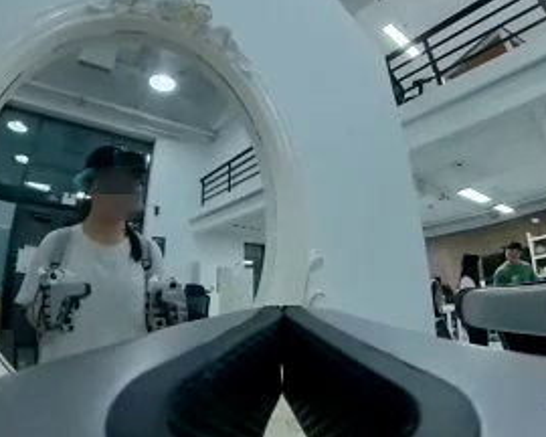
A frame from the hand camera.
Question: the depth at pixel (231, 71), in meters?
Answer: 0.505 m

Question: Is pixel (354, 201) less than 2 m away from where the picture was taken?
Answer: yes

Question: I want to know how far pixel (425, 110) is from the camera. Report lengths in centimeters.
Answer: 270.4 cm

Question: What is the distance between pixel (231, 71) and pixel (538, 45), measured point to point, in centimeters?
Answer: 294.6 cm

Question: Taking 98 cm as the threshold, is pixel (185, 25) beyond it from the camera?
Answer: no

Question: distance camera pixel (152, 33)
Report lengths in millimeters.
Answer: 430 mm

